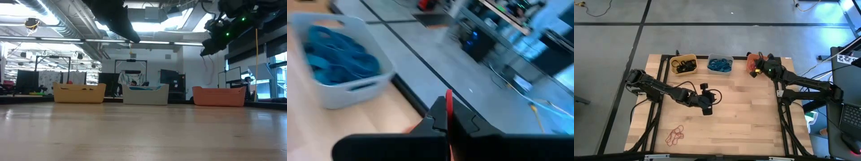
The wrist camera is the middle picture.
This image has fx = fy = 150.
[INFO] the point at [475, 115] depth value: 0.07 meters
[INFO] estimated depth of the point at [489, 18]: 2.69 meters
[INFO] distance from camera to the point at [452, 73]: 2.09 meters
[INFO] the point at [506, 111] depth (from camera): 2.11 meters
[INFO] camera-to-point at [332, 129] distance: 0.25 meters
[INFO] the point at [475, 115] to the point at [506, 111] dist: 2.34 meters
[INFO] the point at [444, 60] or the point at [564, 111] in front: the point at [444, 60]
